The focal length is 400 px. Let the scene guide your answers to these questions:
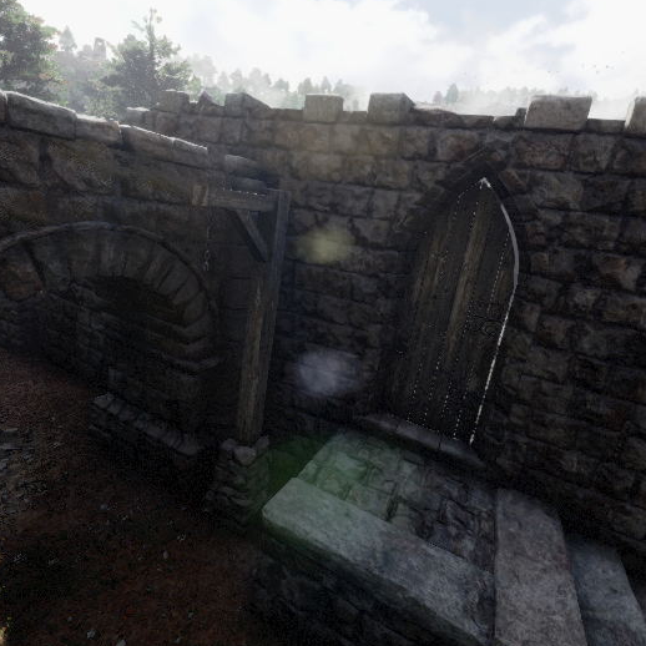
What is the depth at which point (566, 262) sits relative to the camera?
15.4ft

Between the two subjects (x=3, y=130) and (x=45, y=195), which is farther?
(x=45, y=195)

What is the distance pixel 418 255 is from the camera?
5.75m

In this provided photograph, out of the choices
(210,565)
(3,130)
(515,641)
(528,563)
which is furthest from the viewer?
(210,565)

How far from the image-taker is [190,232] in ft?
17.3

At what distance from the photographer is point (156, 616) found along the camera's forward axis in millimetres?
4633

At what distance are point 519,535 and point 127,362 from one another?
6.18 metres

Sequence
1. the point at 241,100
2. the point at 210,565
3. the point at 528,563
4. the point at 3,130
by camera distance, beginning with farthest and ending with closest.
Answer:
the point at 241,100 → the point at 210,565 → the point at 528,563 → the point at 3,130

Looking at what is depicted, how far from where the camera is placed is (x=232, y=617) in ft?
15.7

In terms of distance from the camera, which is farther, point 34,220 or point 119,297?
point 119,297

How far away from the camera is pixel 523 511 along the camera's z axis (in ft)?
16.7

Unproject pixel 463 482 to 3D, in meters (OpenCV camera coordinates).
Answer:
(1.93, 2.16, 5.59)

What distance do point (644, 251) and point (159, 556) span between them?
6.90m

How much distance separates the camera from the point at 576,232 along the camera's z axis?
4585mm

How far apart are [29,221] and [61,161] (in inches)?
25.3

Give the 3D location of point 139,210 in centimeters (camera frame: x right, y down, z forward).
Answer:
(-211, -131, 454)

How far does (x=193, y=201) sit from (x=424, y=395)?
4.34m

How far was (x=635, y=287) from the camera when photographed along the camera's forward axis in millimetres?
4470

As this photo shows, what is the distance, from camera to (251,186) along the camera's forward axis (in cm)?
569

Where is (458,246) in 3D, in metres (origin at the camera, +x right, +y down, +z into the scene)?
(1.88, -1.08, 5.48)

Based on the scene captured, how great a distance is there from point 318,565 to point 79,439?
16.9 feet

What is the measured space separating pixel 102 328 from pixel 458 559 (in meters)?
6.09

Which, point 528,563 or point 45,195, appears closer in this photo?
point 45,195
